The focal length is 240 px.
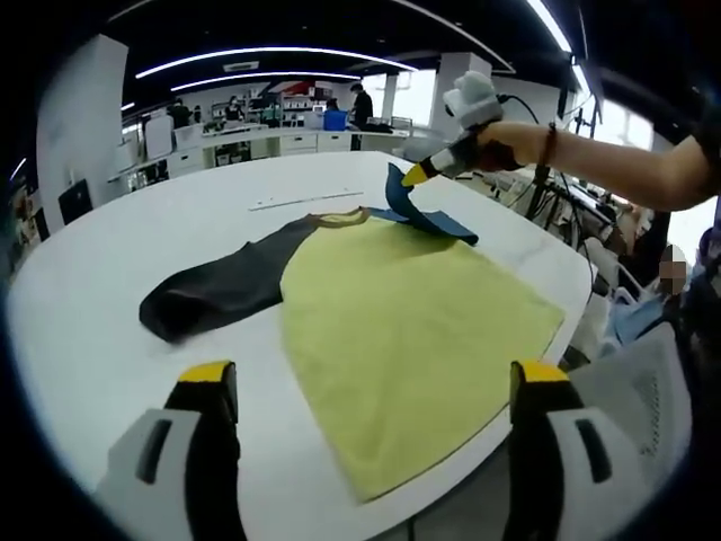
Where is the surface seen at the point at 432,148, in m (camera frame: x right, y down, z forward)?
(0.762, -1.490, 2.661)

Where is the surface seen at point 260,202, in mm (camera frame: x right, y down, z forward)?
(-266, -155, 513)

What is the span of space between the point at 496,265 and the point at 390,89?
6.494 meters

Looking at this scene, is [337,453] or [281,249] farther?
[281,249]

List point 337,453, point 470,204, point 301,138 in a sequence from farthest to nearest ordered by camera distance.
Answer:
point 301,138 → point 470,204 → point 337,453

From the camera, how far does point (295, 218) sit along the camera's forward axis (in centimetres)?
45.8

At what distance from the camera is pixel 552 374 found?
7.3cm

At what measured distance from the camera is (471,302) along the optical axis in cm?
30.3

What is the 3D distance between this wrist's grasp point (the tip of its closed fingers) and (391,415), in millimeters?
98

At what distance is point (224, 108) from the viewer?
4008 mm

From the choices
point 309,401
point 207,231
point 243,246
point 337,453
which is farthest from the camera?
point 207,231

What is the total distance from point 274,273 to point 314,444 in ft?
0.755

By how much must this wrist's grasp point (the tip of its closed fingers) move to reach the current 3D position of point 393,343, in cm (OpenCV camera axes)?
(2.6, 3.1, 11.9)

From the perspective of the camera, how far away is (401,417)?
176 millimetres

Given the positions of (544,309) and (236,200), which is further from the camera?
(236,200)

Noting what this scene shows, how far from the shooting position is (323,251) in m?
0.359

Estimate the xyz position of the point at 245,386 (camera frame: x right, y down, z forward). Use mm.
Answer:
(-120, 113, 182)

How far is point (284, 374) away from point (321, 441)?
7.5 centimetres

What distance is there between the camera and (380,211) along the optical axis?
0.503 m

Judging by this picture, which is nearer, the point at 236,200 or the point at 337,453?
the point at 337,453

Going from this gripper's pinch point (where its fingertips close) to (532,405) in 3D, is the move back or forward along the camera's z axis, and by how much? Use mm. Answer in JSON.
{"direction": "back", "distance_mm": 62}

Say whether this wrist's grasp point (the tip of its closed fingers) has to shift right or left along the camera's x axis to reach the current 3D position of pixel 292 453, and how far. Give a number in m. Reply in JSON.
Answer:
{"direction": "left", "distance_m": 0.061}

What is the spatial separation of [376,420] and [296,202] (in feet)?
1.587

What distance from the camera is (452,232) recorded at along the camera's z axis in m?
0.456

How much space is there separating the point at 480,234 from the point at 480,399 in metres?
0.375

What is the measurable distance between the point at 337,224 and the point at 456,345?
0.976ft

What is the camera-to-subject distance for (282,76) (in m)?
4.364
